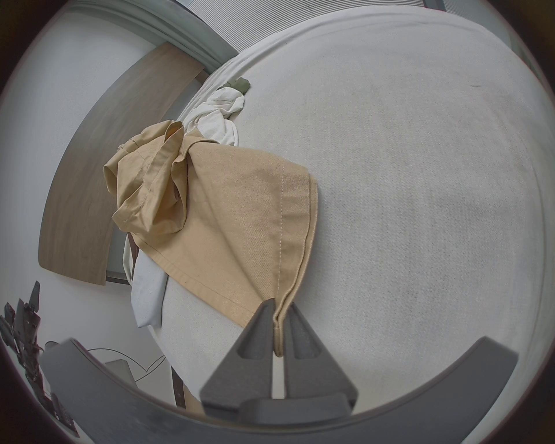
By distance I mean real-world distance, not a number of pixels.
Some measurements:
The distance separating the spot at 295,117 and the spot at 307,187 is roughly 11.5 cm.
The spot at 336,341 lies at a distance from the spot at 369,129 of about 16.5 cm.
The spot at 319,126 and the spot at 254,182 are 9.3 cm apart.
